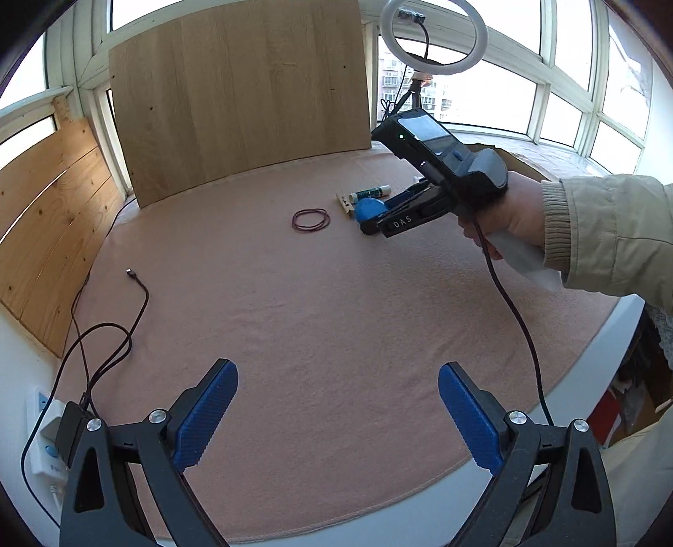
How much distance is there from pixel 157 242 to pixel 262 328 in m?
0.27

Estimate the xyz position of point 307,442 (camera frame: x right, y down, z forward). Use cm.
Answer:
(-2.3, 12.7, 16.6)

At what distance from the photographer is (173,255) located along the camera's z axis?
1.055 ft

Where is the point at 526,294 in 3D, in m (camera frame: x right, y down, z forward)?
(0.230, 0.022, 0.254)

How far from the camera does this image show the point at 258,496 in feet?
0.44

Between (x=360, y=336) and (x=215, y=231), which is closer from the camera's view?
(x=360, y=336)

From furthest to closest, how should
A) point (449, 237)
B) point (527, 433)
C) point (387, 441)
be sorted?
point (449, 237) > point (387, 441) > point (527, 433)

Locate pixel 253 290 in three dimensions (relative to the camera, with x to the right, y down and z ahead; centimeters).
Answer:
(-8.9, 1.7, 27.1)

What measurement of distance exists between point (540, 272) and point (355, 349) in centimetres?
20.4

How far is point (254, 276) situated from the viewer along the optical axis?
0.28 m

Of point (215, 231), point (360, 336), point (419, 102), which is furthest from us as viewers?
point (419, 102)

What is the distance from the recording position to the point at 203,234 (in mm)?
350

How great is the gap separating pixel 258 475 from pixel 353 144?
60.8 cm

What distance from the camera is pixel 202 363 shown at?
0.21m

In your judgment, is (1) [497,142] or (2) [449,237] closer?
(2) [449,237]

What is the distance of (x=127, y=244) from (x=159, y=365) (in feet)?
0.93

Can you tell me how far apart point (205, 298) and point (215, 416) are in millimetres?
214

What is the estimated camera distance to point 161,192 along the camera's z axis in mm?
452

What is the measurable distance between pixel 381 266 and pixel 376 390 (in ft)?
0.47

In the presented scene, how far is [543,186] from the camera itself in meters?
0.17

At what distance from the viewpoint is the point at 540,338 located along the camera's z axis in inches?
8.34

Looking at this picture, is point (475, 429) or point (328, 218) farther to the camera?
point (328, 218)

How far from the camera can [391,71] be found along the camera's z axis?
55.8 centimetres
